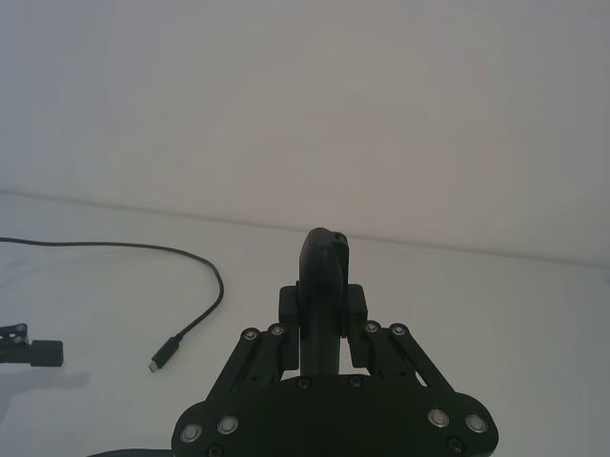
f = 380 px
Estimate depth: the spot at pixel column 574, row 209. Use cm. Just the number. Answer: 47.9
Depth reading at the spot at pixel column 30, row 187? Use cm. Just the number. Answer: 56.5
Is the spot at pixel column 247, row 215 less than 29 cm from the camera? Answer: No.
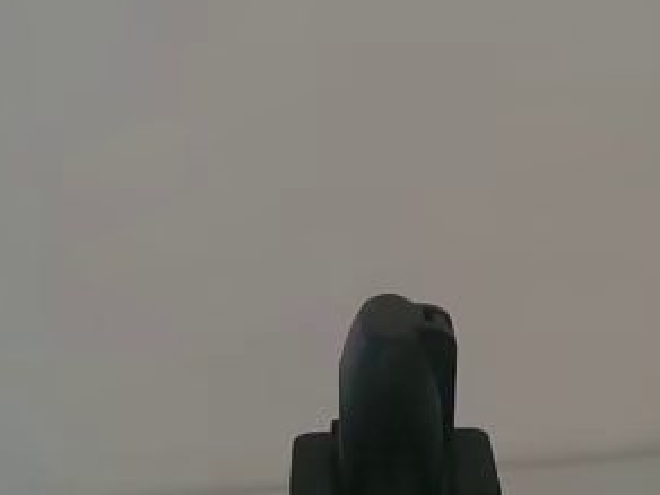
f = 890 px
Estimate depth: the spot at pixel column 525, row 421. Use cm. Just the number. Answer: 55.8
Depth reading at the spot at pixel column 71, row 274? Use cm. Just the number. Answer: 61.0
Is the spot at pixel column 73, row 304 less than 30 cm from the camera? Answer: No.
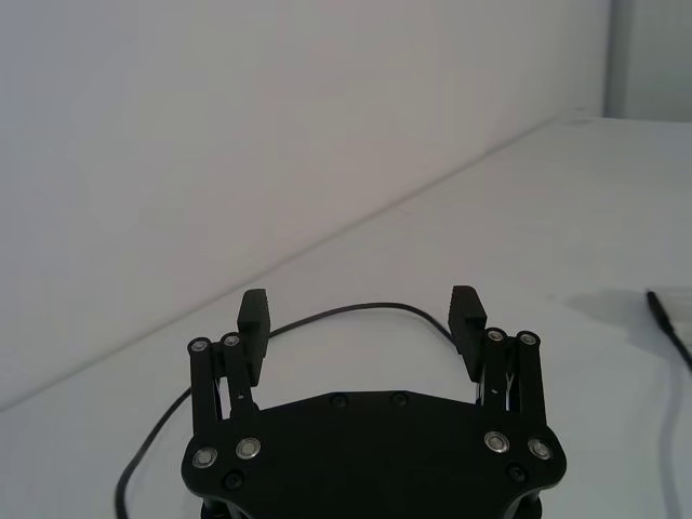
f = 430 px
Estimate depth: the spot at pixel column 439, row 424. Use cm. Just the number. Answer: 10.5
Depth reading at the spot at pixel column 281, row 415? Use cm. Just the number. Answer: 10.9
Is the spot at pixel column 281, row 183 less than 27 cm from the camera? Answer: No.
